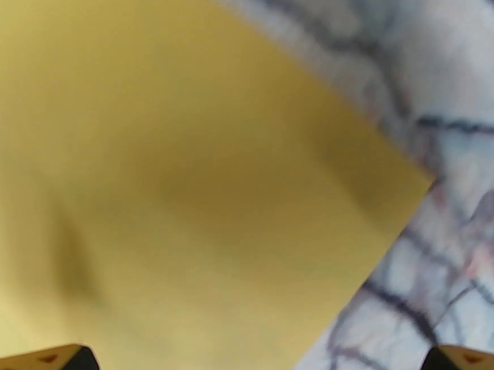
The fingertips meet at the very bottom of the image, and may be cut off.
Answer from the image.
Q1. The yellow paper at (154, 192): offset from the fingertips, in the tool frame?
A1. It's 0.9 inches left, 1.3 inches up and 1.4 inches forward.

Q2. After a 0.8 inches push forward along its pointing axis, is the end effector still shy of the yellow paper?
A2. Yes

